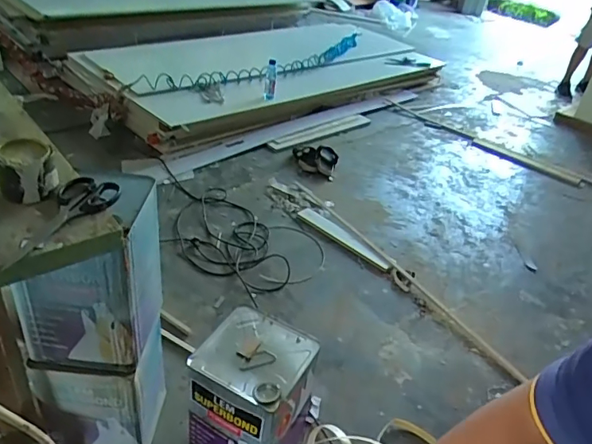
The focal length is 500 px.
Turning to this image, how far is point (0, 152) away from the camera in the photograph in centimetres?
64.8

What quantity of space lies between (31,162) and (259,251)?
1.351m

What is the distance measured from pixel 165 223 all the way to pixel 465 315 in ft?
4.036

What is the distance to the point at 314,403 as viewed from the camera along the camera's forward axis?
56.51 inches

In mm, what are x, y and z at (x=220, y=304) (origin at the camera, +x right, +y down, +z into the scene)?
(-258, 283, 1716)

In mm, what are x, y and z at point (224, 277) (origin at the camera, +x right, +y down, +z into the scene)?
(-263, 205, 1850)

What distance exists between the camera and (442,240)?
2.188 metres

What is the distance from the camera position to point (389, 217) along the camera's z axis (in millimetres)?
2310

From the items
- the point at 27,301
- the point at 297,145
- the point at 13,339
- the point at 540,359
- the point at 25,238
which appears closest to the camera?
the point at 25,238

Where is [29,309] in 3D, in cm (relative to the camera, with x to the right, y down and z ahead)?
(-52.2, 17.2, 97.3)

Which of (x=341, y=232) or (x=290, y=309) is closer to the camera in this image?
(x=290, y=309)

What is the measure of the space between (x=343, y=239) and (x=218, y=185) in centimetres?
69.3

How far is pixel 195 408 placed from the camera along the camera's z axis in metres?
1.165

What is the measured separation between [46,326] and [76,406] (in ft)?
0.765

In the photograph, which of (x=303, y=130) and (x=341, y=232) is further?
(x=303, y=130)

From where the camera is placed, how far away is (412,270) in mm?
1963

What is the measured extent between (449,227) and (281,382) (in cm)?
140.8

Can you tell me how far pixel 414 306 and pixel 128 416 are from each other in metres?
1.061

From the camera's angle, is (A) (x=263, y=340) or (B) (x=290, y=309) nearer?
(A) (x=263, y=340)

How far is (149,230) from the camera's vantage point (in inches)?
44.84

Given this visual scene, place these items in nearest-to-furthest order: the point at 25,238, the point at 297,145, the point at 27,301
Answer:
the point at 25,238 → the point at 27,301 → the point at 297,145

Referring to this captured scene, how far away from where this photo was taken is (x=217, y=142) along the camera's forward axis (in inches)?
105.95

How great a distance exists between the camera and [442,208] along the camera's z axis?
2390mm
